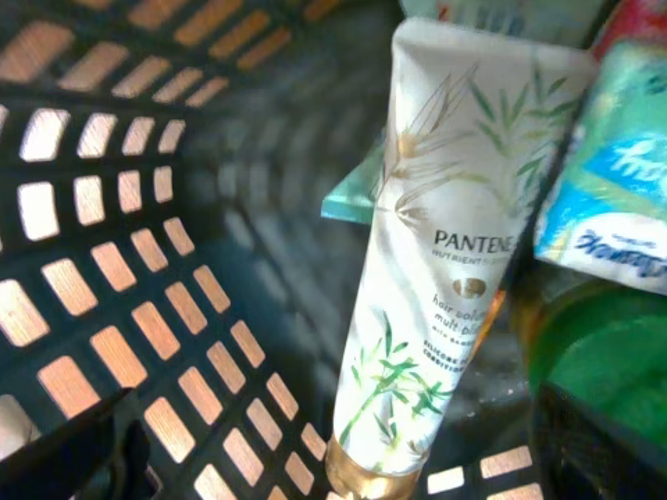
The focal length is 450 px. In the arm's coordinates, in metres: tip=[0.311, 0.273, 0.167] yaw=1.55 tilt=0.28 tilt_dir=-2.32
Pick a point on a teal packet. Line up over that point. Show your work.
Teal packet: at (664, 188)
Spot straight below the gripper: (385, 279)
Error right in the picture: about 0.082 m
Error up in the picture: about 0.043 m
Picture right, in the arm's axes = (cos(yaw), sin(yaw)) = (cos(1.55), sin(1.55)) = (0.021, 1.000)
Picture up, in the arm's axes = (-sin(yaw), cos(yaw)) = (-1.000, 0.021)
Move = error right * picture right + error up * picture up = 0.082 * (0.021, 1.000) + 0.043 * (-1.000, 0.021) = (-0.041, 0.083) m
Target = tip + move = (0.311, 0.273) + (-0.041, 0.083) = (0.270, 0.356) m
Length of the move = sqrt((-0.041)^2 + 0.083^2) = 0.093 m
Already lined up (within 0.02 m)? 0.093 >= 0.02, so no
